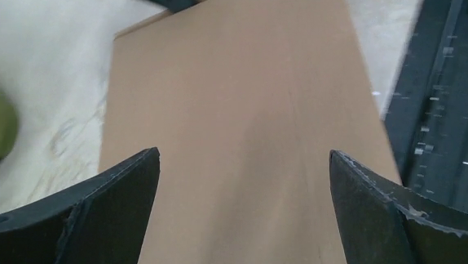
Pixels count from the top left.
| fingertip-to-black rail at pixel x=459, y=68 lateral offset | Right by 21.7 cm. |
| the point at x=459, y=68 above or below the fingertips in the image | Above. |
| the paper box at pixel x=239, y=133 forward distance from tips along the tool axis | 7.2 cm. |
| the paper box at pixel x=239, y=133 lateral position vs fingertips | Left by 0.8 cm. |
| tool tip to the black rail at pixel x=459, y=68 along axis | 16.4 cm. |
